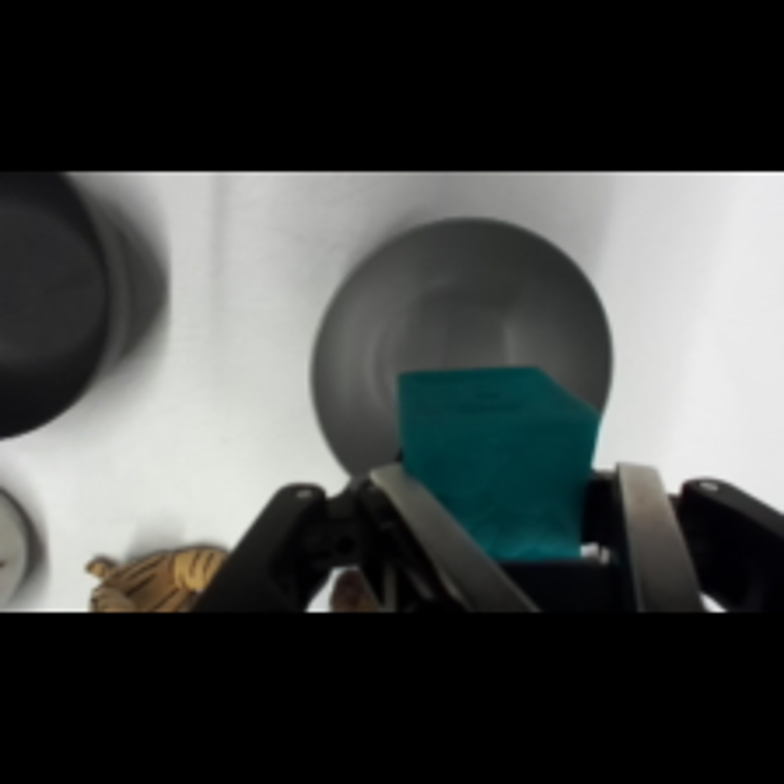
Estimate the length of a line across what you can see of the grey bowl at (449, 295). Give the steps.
Actual size ~ 16.5 cm
Opposite edges: (314, 371), (595, 297)
Size in pixels = sqrt((595 - 314)**2 + (371 - 297)**2) = 291 px
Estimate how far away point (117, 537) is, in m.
0.323
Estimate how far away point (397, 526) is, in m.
0.096
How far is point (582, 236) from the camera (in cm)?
28.8
